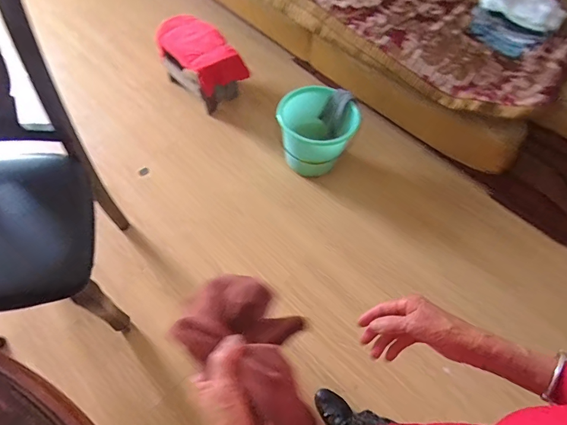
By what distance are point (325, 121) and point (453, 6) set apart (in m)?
0.692

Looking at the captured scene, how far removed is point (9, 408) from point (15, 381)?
56mm

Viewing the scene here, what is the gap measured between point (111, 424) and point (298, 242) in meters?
0.844

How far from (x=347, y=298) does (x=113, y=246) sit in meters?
0.871

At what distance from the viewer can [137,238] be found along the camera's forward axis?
54.81 inches

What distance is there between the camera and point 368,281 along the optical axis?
1362 millimetres

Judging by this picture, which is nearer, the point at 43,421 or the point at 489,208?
the point at 43,421

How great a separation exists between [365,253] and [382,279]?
4.74 inches

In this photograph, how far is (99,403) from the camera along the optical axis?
3.682 ft

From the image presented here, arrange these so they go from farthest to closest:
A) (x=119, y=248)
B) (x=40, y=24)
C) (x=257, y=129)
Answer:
(x=40, y=24)
(x=257, y=129)
(x=119, y=248)

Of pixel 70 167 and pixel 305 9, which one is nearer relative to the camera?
pixel 70 167

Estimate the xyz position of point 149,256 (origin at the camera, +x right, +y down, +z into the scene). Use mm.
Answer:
(-494, 164, 1351)

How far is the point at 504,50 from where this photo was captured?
58.30 inches

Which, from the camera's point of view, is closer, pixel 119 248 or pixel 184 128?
pixel 119 248

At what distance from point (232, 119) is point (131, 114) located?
48.9 centimetres

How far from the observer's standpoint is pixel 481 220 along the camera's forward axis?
150.3cm

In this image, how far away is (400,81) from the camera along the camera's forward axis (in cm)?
140.0

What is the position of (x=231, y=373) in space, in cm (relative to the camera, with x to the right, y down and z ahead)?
(-5.1, 15.6, 35.4)

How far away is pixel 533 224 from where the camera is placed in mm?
1574

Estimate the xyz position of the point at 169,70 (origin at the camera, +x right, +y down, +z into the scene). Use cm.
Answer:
(-53.9, -67.0, 172.7)

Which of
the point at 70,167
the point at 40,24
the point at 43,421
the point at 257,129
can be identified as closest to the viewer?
the point at 43,421

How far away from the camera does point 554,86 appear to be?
128.1 centimetres

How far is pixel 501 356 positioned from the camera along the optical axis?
1.330 feet
